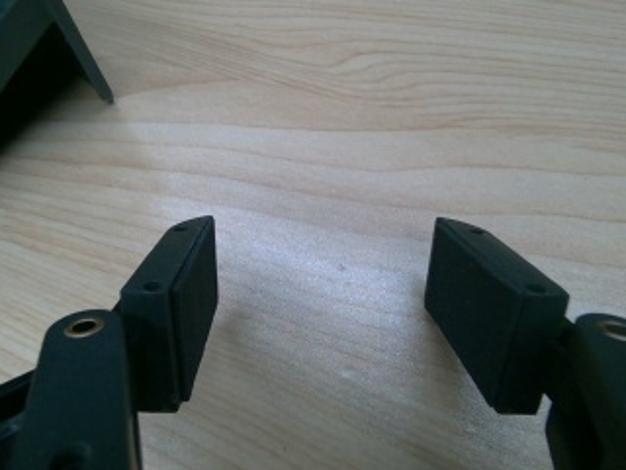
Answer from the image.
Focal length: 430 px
the spot at pixel <351, 145> camera distance: 13.7 cm.
measured distance the spot at pixel <599, 300> to the spot at pixel <464, 75>: 8.4 cm.
closer one (the spot at pixel <317, 431>, the spot at pixel <464, 75>): The spot at pixel <317, 431>.
d(the spot at pixel <325, 447>, the spot at pixel <247, 136>): 9.6 cm.
the spot at pixel <599, 300> observed depth: 11.2 cm.
distance from camera to the spot at pixel <486, 138>: 13.7 cm.
